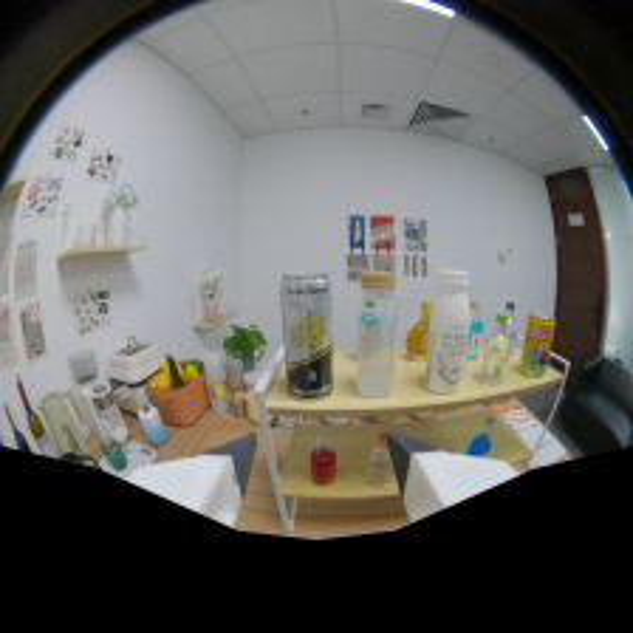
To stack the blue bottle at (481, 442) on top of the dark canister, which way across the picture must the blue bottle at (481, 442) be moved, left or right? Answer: Left
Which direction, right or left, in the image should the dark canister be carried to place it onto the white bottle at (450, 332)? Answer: Right
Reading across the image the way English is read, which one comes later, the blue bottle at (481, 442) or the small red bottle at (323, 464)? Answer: The blue bottle
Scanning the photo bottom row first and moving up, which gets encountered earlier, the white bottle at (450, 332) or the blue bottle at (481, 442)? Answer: The blue bottle
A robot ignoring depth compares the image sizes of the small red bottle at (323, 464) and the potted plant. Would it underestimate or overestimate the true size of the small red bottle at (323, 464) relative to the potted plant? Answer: Overestimate
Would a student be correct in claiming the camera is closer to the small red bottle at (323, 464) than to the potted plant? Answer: Yes
